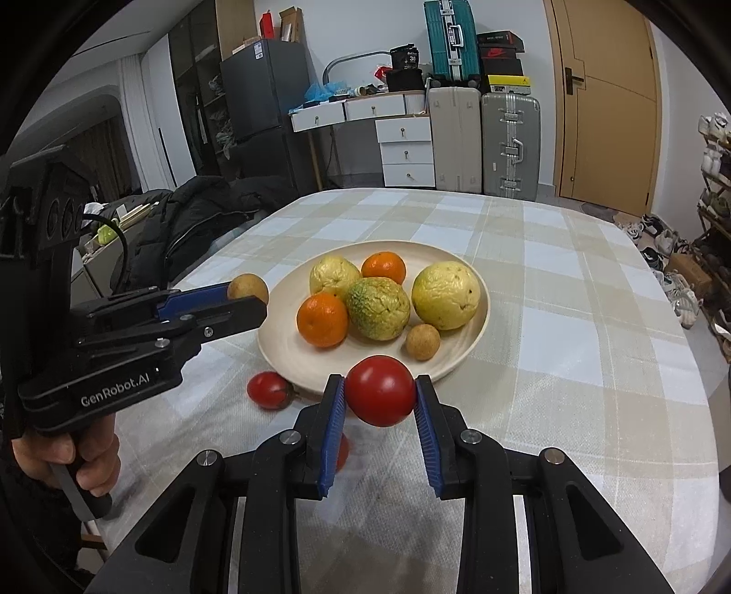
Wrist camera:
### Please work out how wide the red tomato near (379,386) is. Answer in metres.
0.029 m

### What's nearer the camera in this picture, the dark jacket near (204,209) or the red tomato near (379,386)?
the red tomato

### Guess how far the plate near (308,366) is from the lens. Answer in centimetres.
21.6 cm

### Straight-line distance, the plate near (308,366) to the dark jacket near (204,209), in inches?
29.0 in

